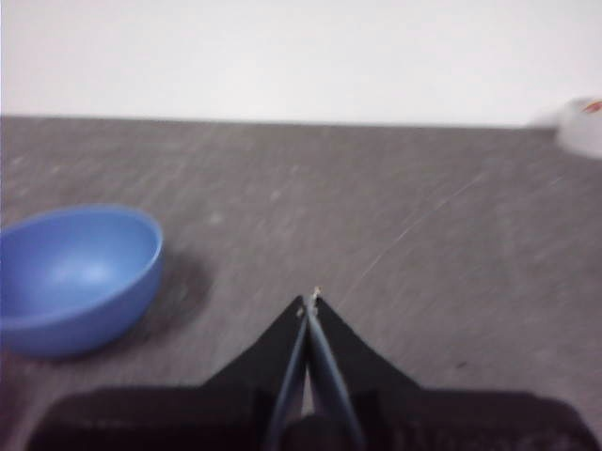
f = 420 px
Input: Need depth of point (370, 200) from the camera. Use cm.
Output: 54.1cm.
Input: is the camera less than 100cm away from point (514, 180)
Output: Yes.
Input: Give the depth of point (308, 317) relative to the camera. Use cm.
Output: 11.2cm.
